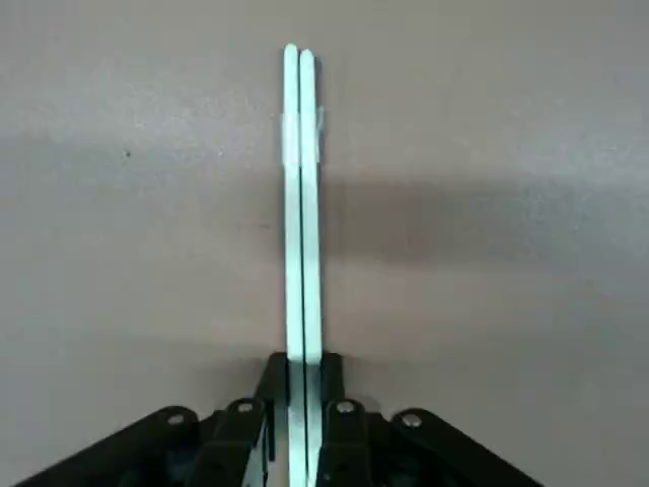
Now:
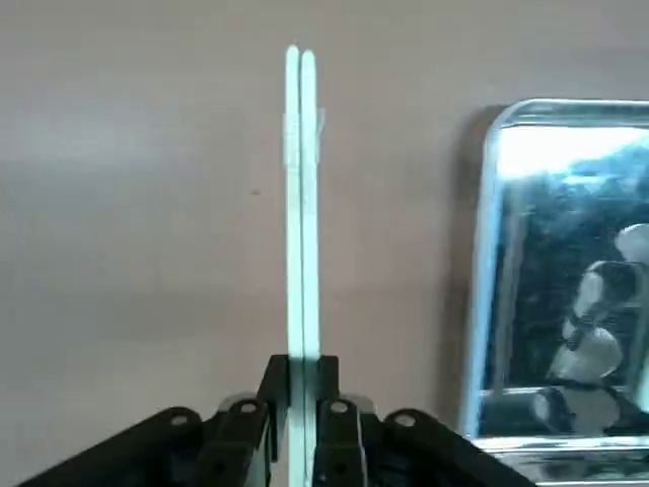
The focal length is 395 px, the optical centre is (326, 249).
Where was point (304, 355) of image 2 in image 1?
moved
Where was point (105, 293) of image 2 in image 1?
[635, 258]
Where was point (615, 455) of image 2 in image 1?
out of view
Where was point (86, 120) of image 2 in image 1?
out of view
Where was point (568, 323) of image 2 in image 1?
out of view
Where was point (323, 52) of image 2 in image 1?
out of view
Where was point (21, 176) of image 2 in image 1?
[557, 18]
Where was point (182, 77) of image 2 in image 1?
out of view
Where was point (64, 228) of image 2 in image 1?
[601, 128]
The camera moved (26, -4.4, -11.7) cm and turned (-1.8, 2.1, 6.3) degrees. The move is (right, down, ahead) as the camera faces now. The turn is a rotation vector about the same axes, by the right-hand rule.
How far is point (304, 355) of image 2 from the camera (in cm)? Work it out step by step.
Match in image 1: it moved, so can't triangulate
Depth ≈ 14.5 cm
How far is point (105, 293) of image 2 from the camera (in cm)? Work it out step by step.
Match in image 1: (635, 258)
Lens distortion: small
Corrected for the turn = (635, 258) rotated by (1.8, -2.1, -6.3) degrees = (611, 213)
Disparity in x = 611 - 105 = 506 px
Pixels from centre = 611 - 326 = 285 px
Depth = (focal length × move right - pixels from centre × move ahead) / disparity = (395 × 26 - 285 × (-11.7)) / 506 = (10270 - (-3334.5)) / 506 = 13604.5 / 506 = 26.9 cm
